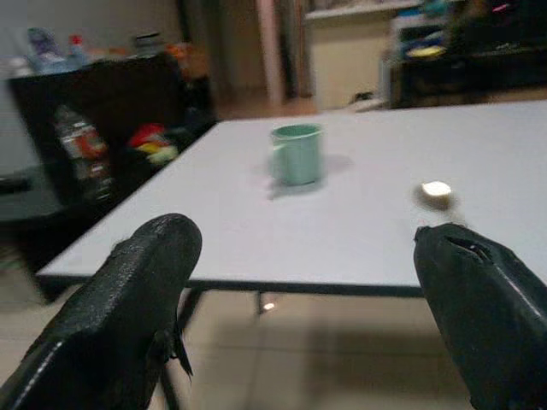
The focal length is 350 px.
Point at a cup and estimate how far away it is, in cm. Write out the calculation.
Location: (297, 160)
Edges: (273, 154), (320, 154)
Apparent size = 320 - 273 = 47 px
Actual size ≈ 6.8 cm
Depth = focal length · actual size / apparent size = 350 · 6.8 / 47 = 50.6 cm
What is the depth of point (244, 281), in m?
0.34
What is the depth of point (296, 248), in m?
0.38
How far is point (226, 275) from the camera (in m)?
0.35
